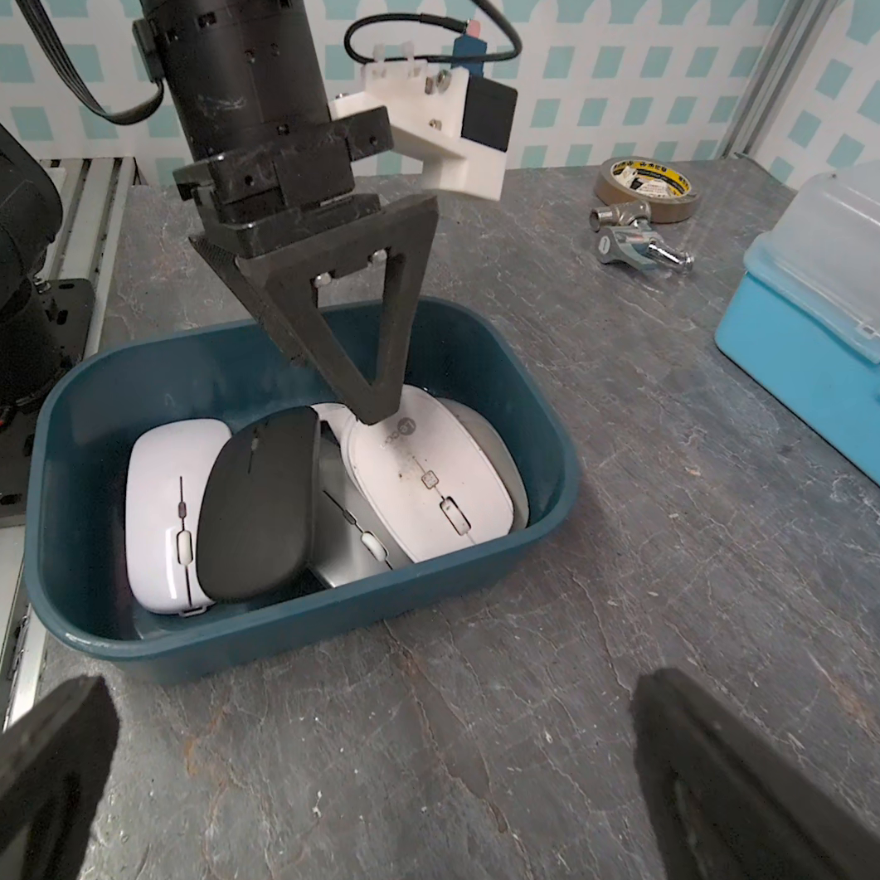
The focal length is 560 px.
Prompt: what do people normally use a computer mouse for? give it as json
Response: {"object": "computer mouse", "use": "moving the cursor and clicking on things on a computer"}

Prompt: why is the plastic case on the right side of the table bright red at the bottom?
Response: it's not red, the bottom of that case is light blue.

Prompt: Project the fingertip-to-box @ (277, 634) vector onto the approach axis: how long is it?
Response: 10.1 cm.

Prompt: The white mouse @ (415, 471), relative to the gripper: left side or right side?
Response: Right.

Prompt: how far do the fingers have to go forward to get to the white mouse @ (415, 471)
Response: 15.9 cm.

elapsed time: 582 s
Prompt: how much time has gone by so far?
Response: 582 seconds

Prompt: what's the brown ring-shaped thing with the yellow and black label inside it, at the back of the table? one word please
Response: tape

